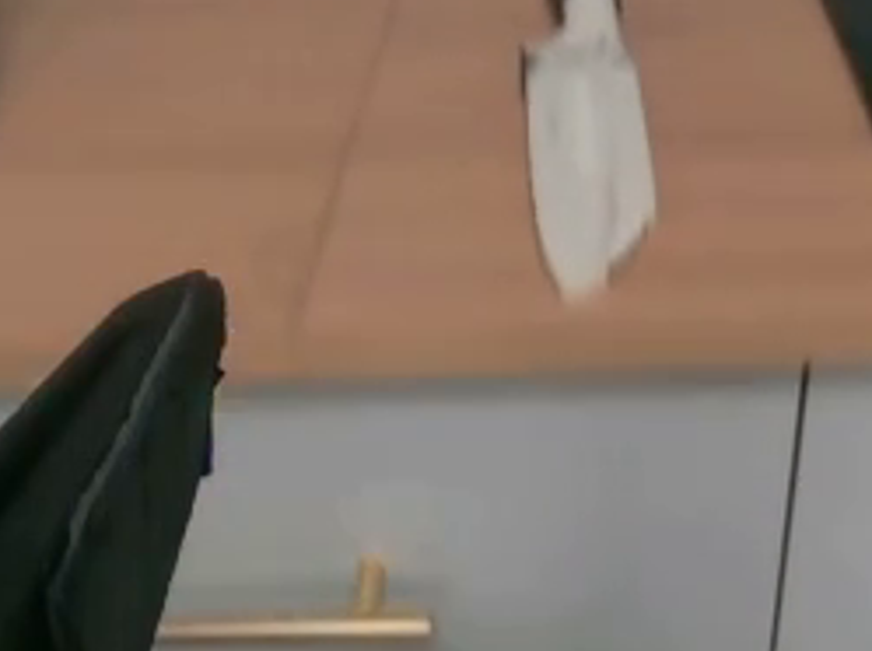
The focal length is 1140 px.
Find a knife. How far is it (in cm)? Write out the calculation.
Pixel: (586, 113)
Endpoints: (527, 115), (642, 102)
Apparent size = sqrt((642 - 527)^2 + (115 - 102)^2) = 116 px
Physical size ≈ 4.1 cm
Distance = focal length * physical size / apparent size = 1140 * 4.1 / 116 = 40.3 cm
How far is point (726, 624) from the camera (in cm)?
45.2
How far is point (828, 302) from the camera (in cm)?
33.5
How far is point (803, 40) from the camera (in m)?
0.468
